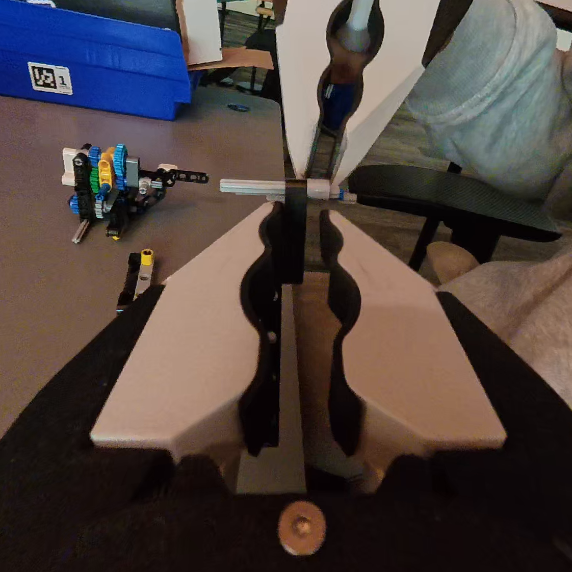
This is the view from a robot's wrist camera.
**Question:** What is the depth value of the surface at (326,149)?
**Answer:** 84.7 inches

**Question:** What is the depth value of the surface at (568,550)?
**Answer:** 2.1 inches

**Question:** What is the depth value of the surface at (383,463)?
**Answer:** 3.0 inches

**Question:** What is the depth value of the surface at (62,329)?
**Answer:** 9.3 inches

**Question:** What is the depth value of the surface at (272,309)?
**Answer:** 9.0 inches

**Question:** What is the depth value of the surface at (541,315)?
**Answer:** 7.3 inches

